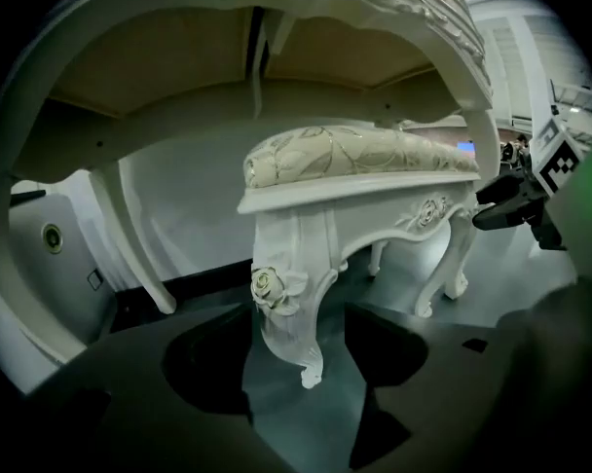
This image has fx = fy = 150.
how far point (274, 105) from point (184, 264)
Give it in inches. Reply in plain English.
That's roughly 22.7 in.

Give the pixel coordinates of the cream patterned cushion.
(366, 154)

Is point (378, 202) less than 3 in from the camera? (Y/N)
N

